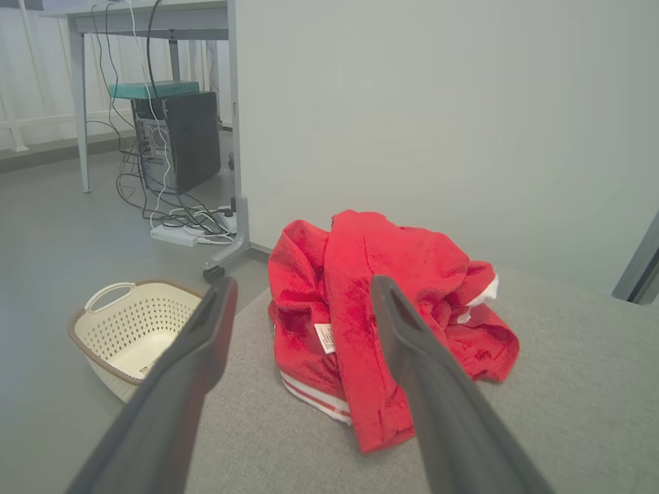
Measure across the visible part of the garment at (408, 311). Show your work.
True span: about 21.8 cm
Opposite edges: (275, 355), (497, 283)
Apparent span = sqrt((497 - 275)^2 + (355 - 283)^2) = 233 px
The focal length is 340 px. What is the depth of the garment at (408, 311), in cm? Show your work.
Depth = focal length * true span / apparent span = 340 * 21.8 / 233 = 31.8 cm
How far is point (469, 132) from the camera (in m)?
0.685
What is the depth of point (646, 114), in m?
0.533
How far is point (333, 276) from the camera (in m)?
0.285
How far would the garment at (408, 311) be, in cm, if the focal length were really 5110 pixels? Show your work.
Depth = focal length * true span / apparent span = 5110 * 21.8 / 233 = 478.1 cm
